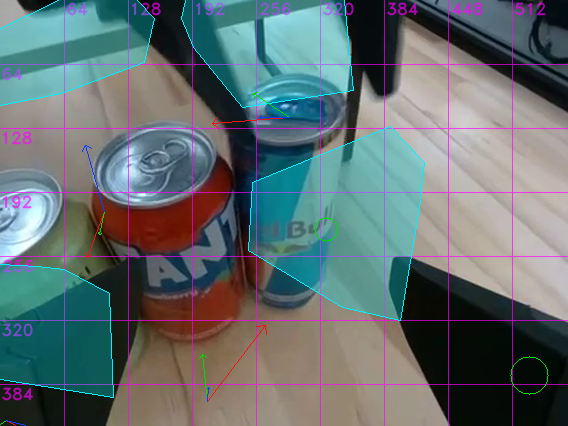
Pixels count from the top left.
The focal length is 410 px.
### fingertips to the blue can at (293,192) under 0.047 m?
nope

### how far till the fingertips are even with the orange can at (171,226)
0.057 m

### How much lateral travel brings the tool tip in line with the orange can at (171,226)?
left 0.036 m

